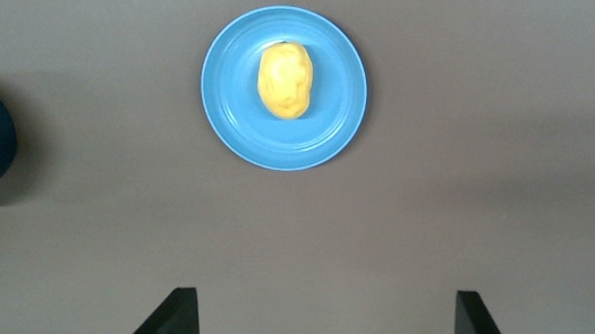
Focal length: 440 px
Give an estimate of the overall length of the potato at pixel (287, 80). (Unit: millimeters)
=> 88mm
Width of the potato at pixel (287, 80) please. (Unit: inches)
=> 2.4in
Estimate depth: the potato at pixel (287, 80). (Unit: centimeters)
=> 49.6cm
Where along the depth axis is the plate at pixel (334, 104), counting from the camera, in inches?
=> 21.5in
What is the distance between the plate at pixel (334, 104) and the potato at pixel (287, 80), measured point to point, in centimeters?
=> 7.6cm
